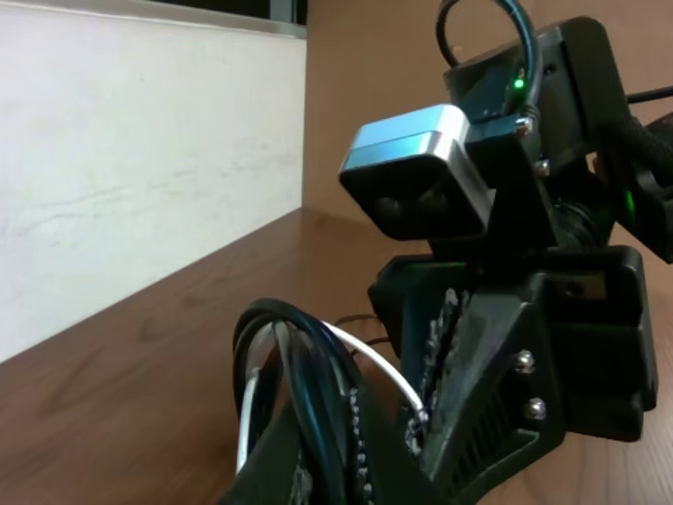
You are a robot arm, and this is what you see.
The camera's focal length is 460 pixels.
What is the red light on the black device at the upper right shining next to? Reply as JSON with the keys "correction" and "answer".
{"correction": "The light is green, not red.", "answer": "It is next to a black cable."}
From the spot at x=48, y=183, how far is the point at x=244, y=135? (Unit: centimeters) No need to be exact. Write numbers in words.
Thirty-six centimetres
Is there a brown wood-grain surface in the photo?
Yes, a brown wood-grain surface is in view.
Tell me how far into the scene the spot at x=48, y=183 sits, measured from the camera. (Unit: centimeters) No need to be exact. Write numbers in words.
Forty-nine centimetres
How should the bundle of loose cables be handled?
Gently, without pulling or sharply bending them.
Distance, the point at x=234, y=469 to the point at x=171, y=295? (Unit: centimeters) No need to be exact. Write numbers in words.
Thirty-two centimetres
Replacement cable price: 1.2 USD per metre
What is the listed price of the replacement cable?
The replacement cable is listed at 1.2 USD per metre.
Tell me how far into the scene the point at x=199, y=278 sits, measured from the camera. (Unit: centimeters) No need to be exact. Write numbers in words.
Seventy-one centimetres
